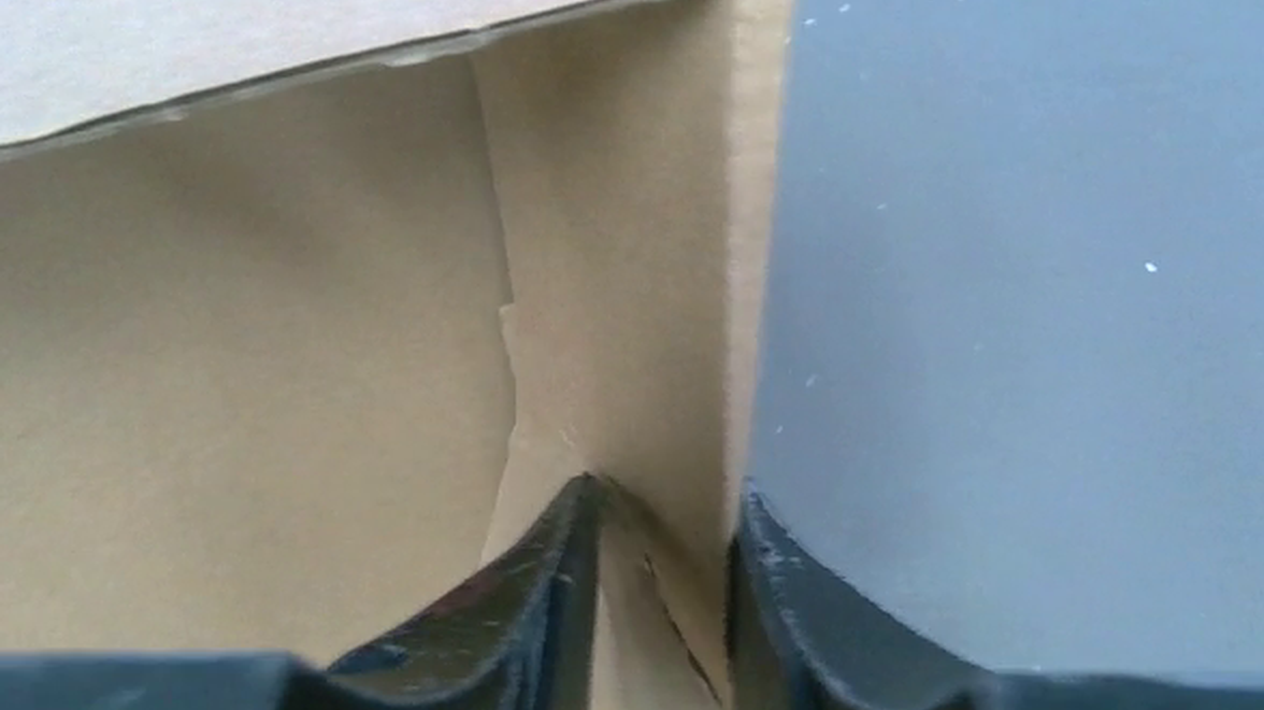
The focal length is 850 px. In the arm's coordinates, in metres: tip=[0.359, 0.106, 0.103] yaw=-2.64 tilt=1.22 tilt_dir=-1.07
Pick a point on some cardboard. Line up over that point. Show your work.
Cardboard: pixel (383, 231)
Going straight down, the gripper lands at: (668, 561)
Gap right in the picture ≈ -0.074 m
Gap up in the picture ≈ 0.076 m
Picture right, in the arm's axes = (cos(yaw), sin(yaw)) = (cos(-2.64), sin(-2.64)) = (-0.877, -0.481)
Picture up, in the arm's axes = (-sin(yaw), cos(yaw)) = (0.481, -0.877)
Move = gap right × picture right + gap up × picture up = -0.074 × (-0.877, -0.481) + 0.076 × (0.481, -0.877) = (0.101, -0.031) m
Goal = tip + move = (0.359, 0.106) + (0.101, -0.031) = (0.460, 0.075) m
Length of the move = √(0.101² + (-0.031)²) = 0.106 m
Already lined up (within 0.02 m)? 0.106 ≥ 0.02, so no
